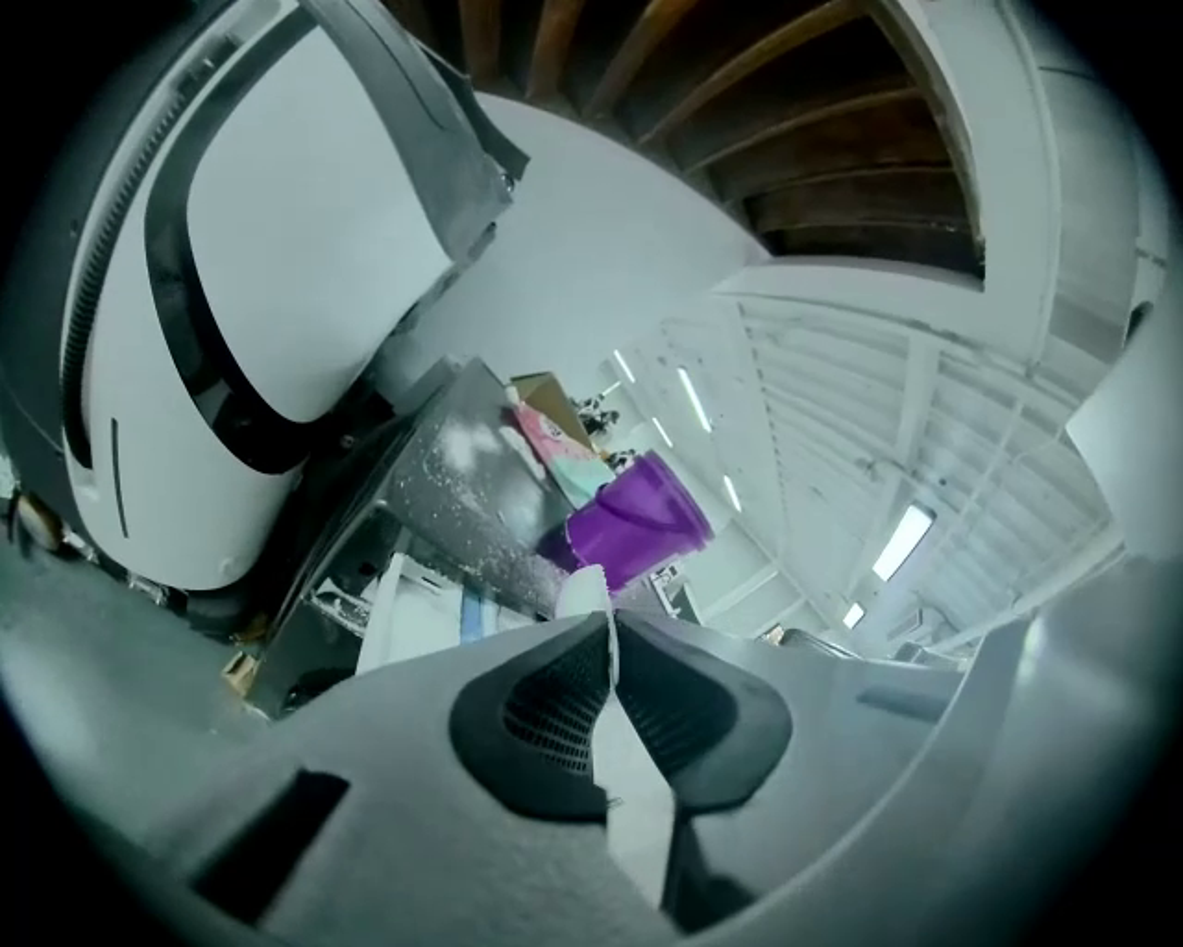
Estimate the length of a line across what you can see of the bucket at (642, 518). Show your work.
Physical size: about 12.4 cm
Edge pixels: (603, 487), (659, 563)
Size in the image = sqrt((659 - 603)^2 + (563 - 487)^2) = 94 px
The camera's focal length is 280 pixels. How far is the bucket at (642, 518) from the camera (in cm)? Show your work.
Distance from the camera = focal length * physical size / size in the image = 280 * 12.4 / 94 = 36.9 cm
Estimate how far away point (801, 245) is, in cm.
114.1
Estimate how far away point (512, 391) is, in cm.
51.0
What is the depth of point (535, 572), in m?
0.24
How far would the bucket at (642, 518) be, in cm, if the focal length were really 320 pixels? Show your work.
Distance from the camera = focal length * physical size / size in the image = 320 * 12.4 / 94 = 42.2 cm
